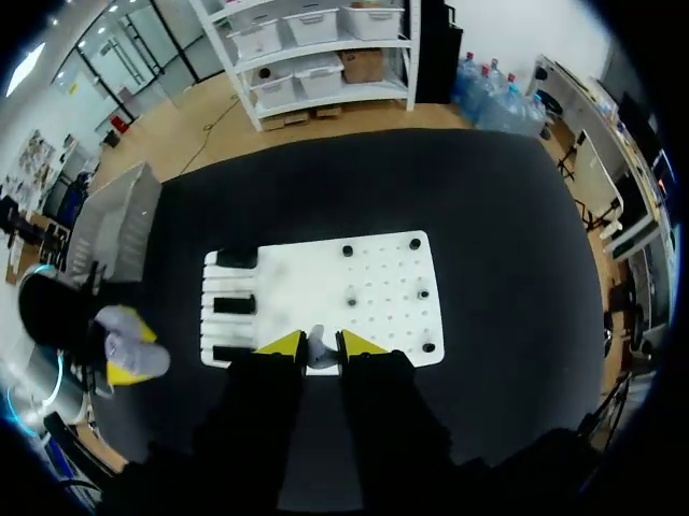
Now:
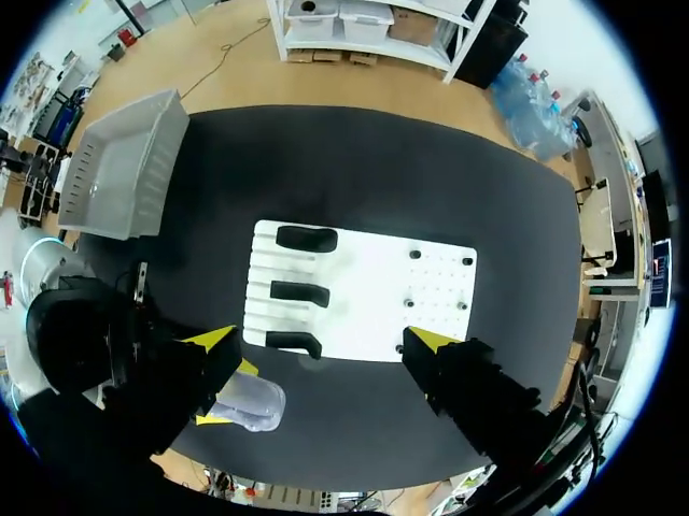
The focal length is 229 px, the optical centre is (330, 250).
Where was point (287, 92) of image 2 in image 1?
hidden
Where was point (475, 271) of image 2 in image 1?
[430, 254]
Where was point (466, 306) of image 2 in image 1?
[429, 294]
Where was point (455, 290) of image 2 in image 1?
[410, 279]
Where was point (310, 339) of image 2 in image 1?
[249, 350]
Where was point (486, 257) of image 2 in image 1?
[442, 236]
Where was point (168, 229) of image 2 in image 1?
[147, 274]
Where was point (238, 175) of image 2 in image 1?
[195, 221]
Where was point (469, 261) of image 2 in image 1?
[417, 244]
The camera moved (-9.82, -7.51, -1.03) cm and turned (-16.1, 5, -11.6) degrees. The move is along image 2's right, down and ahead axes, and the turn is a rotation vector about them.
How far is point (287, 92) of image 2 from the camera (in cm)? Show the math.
Match in image 1: hidden, so can't triangulate
Depth ≈ 111.9 cm
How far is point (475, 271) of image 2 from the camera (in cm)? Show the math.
Match in image 1: (430, 254)
Lens distortion: too large to triangulate
Depth ≈ 26.6 cm
